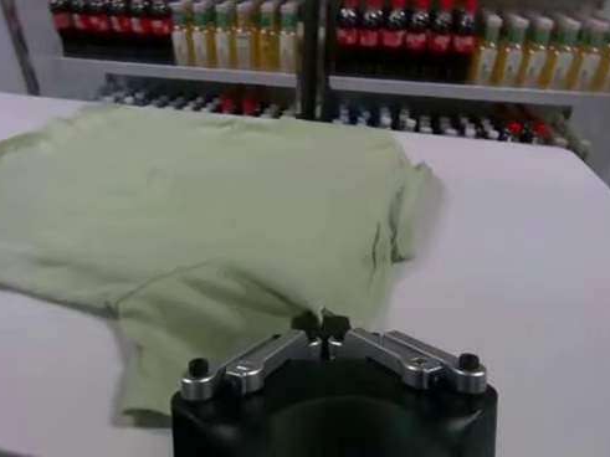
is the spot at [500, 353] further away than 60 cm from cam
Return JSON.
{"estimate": false}
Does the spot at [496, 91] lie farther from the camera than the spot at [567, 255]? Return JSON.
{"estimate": true}
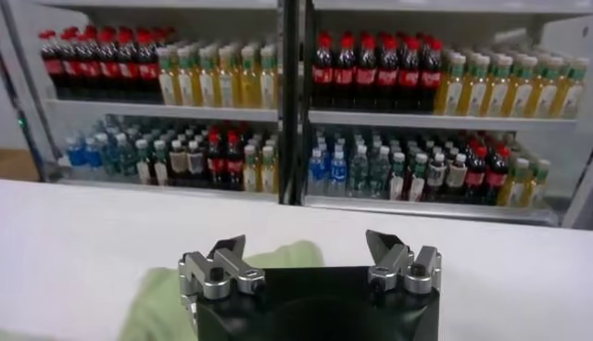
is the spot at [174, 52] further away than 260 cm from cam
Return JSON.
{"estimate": false}
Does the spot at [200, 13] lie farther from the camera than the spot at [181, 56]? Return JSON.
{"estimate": true}
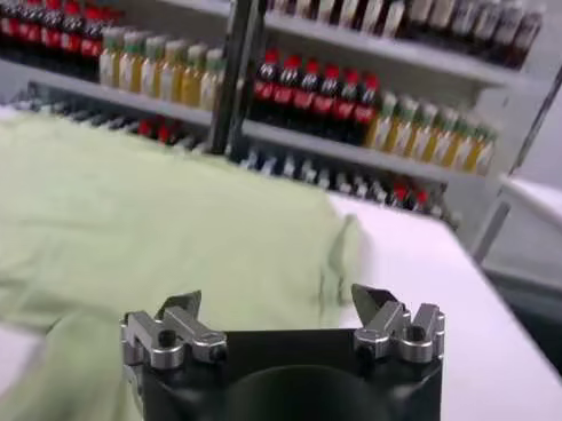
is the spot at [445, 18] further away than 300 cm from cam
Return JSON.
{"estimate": false}
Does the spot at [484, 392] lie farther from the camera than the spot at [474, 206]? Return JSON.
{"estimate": false}
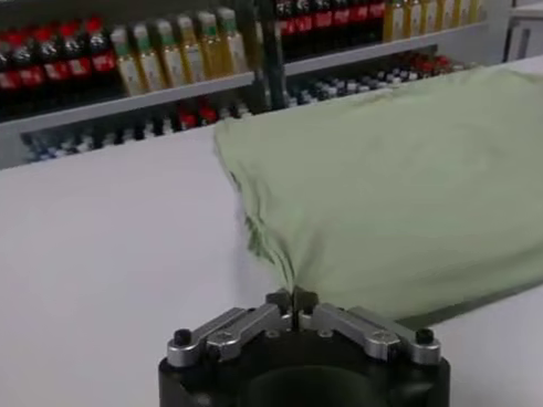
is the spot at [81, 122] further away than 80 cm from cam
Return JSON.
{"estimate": true}
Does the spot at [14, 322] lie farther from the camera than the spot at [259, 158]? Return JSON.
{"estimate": false}
